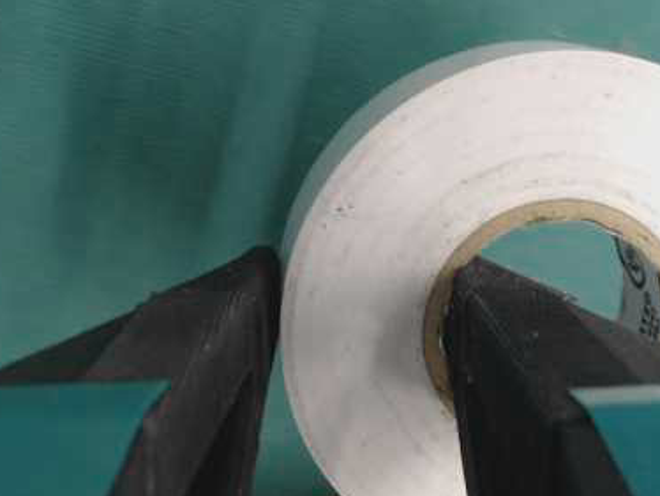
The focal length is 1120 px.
what is the distance from camera to the spot at pixel (219, 15) minus the distance to the spot at pixel (426, 265)
Measure in centimetres. Number only.
=> 5.1
Tell me if the spot at pixel (152, 202) is beyond 43 cm from the camera. (Y/N)
=> N
What distance separates the spot at pixel (276, 147) from the camera in centimetres? Number only.
=> 19.9
I'd like the distance from the camera to the spot at pixel (36, 165). Measure in centimetres. Number only.
=> 19.1
Does the spot at pixel (323, 6) lie beyond 10 cm of the camera? (Y/N)
=> Y
the depth at the spot at pixel (99, 309) in centimetres? Number only.
=> 20.0
